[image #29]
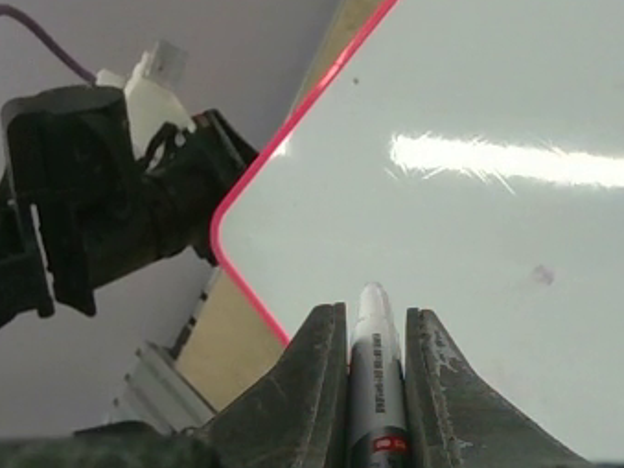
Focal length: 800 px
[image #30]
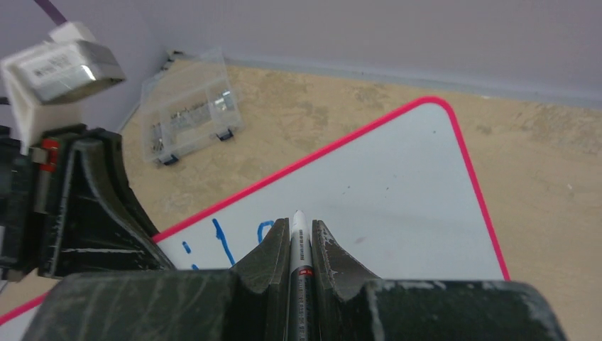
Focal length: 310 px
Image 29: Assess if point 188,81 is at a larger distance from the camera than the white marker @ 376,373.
Yes
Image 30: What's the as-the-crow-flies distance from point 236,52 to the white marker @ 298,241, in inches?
About 26.9 inches, straight-line.
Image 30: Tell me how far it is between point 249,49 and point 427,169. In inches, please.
22.1 inches or so.
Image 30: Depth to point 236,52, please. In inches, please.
Around 27.9 inches.
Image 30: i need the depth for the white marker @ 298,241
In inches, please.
I'd estimate 4.8 inches.
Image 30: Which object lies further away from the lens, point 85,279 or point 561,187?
Point 561,187 sits farther back.
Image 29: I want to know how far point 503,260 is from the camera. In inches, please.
About 15.8 inches.
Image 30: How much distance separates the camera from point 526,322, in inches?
Depth: 1.2 inches.
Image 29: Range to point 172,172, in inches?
Looks like 21.3 inches.
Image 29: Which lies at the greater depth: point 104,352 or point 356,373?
That would be point 104,352.
